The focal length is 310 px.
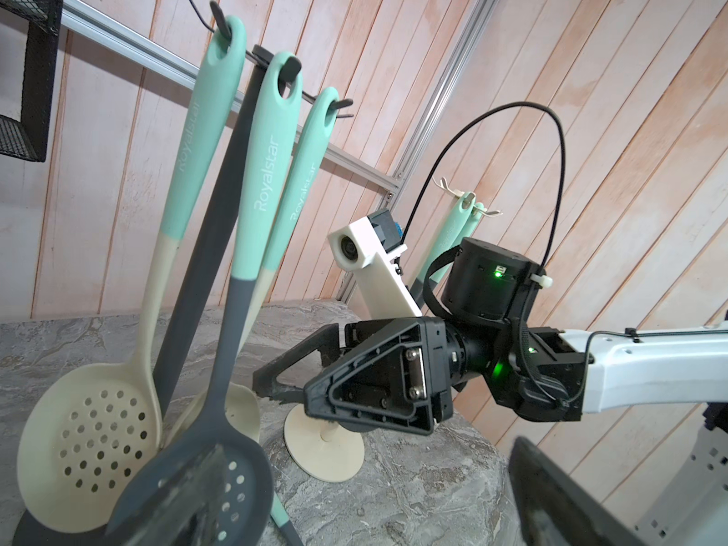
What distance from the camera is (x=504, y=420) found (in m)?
0.744

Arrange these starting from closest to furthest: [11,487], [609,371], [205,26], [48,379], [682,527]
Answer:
[609,371], [11,487], [682,527], [48,379], [205,26]

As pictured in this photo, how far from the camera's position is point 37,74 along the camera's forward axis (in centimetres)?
27.8

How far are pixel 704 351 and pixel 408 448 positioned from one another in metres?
0.440

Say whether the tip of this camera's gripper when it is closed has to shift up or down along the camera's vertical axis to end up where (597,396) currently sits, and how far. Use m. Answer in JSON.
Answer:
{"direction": "down", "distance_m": 0.042}

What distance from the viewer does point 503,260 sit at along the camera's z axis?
23.6 centimetres

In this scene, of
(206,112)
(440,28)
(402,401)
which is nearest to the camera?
(206,112)

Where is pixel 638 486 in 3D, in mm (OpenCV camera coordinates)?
(555, 402, 599)

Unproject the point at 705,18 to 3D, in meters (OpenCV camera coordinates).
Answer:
(0.651, -0.452, 0.583)

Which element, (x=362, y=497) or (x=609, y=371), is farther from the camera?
(x=362, y=497)

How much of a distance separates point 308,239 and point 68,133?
1.523 ft

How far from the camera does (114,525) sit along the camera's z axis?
0.591 feet

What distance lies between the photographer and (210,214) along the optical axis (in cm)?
20.3

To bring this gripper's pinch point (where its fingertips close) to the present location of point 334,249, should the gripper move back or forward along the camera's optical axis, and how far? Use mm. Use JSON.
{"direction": "forward", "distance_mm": 136}

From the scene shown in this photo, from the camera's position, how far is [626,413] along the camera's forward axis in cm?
61.4

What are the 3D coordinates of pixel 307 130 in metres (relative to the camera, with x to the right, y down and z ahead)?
(-0.032, -0.075, 0.175)

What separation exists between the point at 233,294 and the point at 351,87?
0.607 meters

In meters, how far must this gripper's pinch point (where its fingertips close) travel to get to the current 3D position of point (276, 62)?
0.158

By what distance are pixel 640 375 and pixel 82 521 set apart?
1.444 feet

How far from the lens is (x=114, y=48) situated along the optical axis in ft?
1.182

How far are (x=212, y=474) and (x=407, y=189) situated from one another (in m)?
0.886

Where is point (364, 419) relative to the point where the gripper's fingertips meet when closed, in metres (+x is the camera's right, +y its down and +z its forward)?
(-0.001, 0.037, 0.103)

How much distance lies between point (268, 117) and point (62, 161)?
423 mm

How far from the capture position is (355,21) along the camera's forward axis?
592 millimetres

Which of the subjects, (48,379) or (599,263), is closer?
(48,379)

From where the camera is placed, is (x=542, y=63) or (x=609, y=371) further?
(x=542, y=63)

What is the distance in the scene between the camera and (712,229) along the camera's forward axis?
56.2 centimetres
